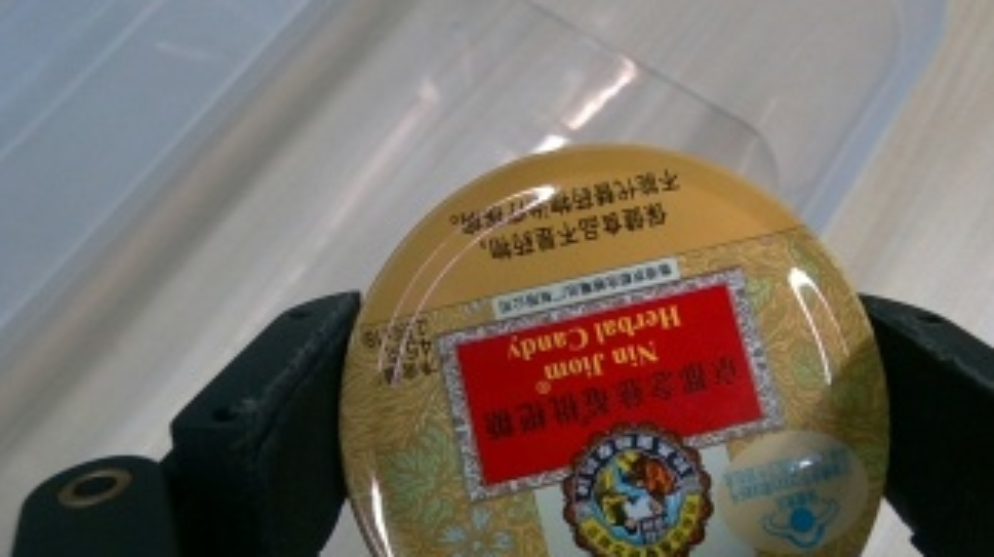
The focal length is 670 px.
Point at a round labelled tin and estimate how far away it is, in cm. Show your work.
Position in the image: (613, 404)
Endpoints: (343, 401), (884, 401)
Apparent span = 884 - 343 = 541 px
Physical span ≈ 6.6 cm
Distance = focal length · physical span / apparent span = 670 · 6.6 / 541 = 8.2 cm
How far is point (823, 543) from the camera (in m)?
0.079
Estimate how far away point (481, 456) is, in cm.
7.9
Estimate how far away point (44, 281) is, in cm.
24.8
